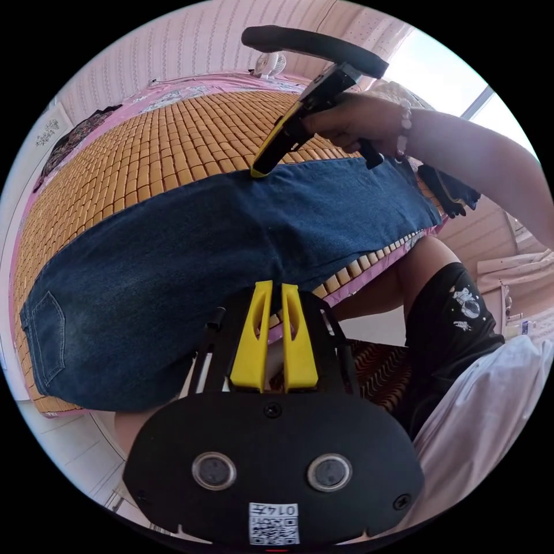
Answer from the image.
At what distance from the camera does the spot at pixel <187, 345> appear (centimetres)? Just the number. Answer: 12.8
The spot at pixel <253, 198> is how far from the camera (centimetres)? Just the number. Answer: 18.5
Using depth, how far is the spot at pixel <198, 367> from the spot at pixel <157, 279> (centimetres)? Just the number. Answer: 11.6
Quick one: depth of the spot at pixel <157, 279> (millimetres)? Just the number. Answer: 134
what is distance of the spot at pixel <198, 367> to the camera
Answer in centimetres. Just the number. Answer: 6.3
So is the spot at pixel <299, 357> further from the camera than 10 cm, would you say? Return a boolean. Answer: False
